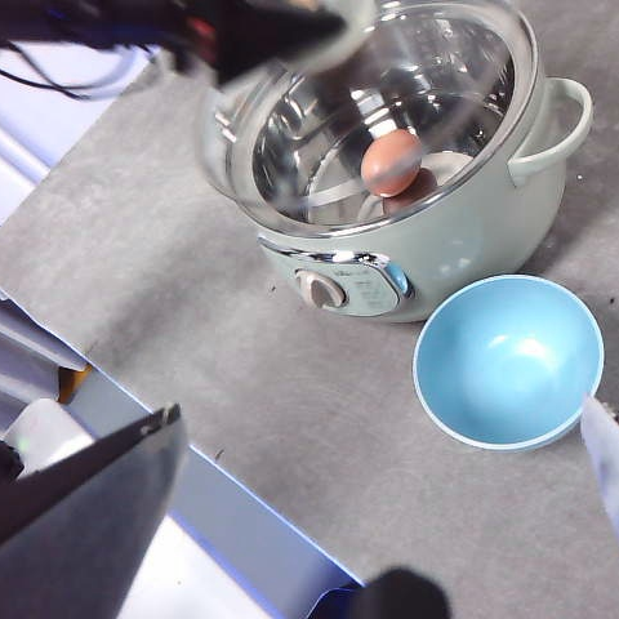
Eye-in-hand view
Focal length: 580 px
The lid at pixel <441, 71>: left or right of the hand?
Confirmed: right.
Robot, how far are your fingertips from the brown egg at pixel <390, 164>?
About 338 mm straight-line.
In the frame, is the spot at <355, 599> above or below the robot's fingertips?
In the frame, the spot at <355, 599> is below the robot's fingertips.
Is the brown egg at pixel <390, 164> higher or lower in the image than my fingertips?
The brown egg at pixel <390, 164> is higher in the image.
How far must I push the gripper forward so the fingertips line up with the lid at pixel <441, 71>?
375 mm from the fingertips.
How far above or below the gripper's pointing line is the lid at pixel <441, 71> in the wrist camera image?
Roughly 80 mm up.
